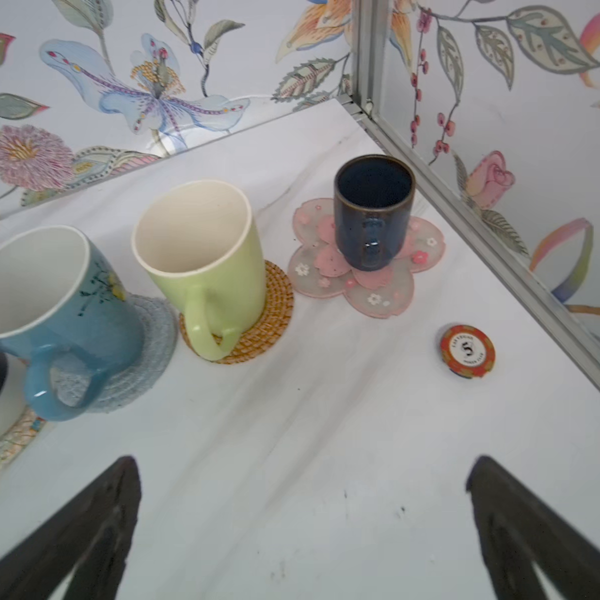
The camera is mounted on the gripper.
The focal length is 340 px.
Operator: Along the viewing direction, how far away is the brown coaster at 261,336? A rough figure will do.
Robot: 29cm or so.
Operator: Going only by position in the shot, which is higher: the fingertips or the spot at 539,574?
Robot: The fingertips are higher in the shot.
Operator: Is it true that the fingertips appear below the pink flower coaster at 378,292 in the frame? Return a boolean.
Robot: True.
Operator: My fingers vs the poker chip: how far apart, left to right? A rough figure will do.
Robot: Something like 13cm right.
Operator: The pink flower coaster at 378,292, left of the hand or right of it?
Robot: Right, no doubt.
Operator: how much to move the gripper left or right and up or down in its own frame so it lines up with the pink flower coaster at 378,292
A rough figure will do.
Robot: You'd move 7cm right and 6cm down.
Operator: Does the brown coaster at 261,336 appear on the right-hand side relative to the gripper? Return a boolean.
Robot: false
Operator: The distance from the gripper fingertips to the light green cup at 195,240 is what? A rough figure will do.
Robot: Looks like 22cm.
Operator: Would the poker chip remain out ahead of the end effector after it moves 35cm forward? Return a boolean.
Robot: false
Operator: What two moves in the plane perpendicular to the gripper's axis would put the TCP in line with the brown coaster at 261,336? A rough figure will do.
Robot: Go 3cm left and 8cm down.
